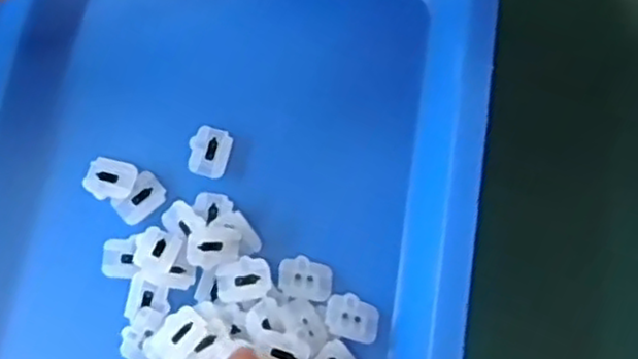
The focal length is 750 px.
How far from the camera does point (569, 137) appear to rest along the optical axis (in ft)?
1.176

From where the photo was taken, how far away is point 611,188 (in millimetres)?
359

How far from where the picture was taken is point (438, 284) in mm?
323

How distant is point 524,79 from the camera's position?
0.355 m

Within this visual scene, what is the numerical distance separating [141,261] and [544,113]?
193 millimetres

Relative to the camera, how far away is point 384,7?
348mm

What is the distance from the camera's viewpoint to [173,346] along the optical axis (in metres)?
0.281

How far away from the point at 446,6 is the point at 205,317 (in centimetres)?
16.9

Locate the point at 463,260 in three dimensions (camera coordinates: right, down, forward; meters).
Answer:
(0.058, 0.033, 0.326)

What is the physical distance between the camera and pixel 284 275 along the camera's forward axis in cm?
30.7

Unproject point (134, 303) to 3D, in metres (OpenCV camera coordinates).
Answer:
(-0.075, 0.050, 0.296)

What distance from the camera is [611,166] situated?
35.8 cm

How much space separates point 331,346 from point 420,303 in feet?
0.157

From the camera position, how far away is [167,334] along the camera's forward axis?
0.928 ft

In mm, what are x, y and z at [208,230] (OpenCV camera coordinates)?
(-45, 20, 297)
